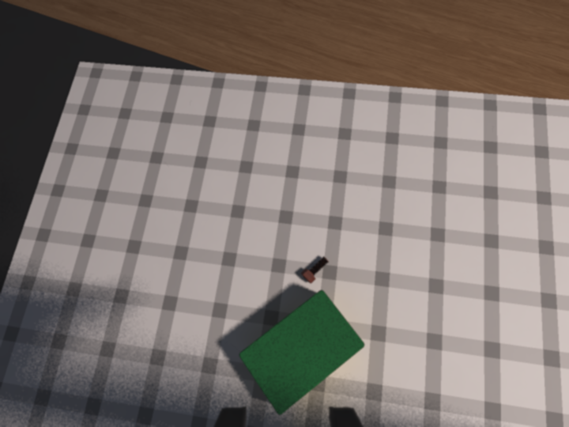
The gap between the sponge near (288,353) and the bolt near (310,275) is 12mm.
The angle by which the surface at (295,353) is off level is 0°.
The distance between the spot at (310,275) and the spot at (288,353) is 75mm.
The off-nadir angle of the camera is 18°.
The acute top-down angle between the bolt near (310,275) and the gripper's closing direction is 42°.
